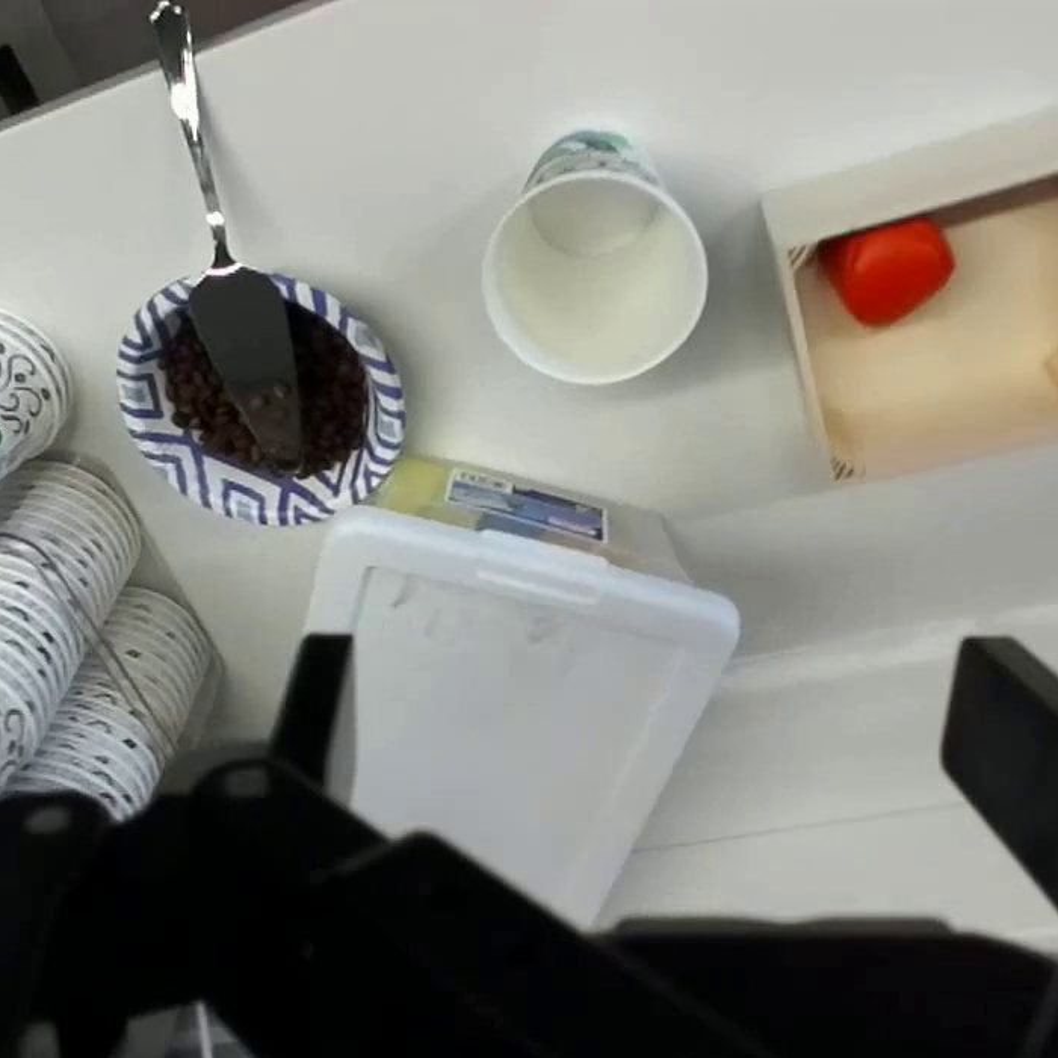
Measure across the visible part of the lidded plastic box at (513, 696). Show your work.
Real size ≈ 20.7 cm
Opposite edges: (311, 600), (671, 771)
Size in pixels = √((671 − 311)² + (771 − 600)²) = 399 px
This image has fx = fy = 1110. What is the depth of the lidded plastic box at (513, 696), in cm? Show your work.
Depth = focal length × real size ÷ size in pixels = 1110 × 20.7 ÷ 399 = 57.6 cm
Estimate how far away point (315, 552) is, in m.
0.672
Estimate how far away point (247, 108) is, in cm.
52.4
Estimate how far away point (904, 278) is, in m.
0.495
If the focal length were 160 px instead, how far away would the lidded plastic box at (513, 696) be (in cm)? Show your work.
Depth = focal length × real size ÷ size in pixels = 160 × 20.7 ÷ 399 = 8.3 cm
